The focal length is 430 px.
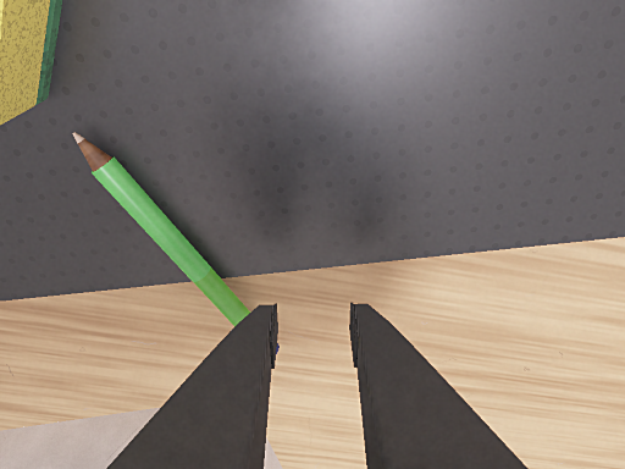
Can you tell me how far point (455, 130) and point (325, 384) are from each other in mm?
140

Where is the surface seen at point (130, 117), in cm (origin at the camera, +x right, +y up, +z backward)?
(-5.9, 3.8, -14.0)

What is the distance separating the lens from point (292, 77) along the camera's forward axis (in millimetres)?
132

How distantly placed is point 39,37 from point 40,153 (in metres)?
0.04

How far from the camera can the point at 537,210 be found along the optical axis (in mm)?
157

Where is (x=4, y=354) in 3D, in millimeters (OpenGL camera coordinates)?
(-149, -58, -208)

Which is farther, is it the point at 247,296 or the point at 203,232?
the point at 247,296

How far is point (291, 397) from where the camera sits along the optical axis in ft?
0.74

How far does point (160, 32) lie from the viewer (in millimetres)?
125

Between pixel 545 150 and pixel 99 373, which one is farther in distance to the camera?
pixel 99 373

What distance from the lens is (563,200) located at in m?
0.15

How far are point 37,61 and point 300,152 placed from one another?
0.263 ft

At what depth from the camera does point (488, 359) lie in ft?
0.68

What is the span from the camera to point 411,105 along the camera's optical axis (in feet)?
0.45

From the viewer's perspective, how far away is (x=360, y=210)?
6.22 inches

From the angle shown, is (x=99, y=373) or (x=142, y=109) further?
(x=99, y=373)

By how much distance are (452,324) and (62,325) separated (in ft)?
0.58
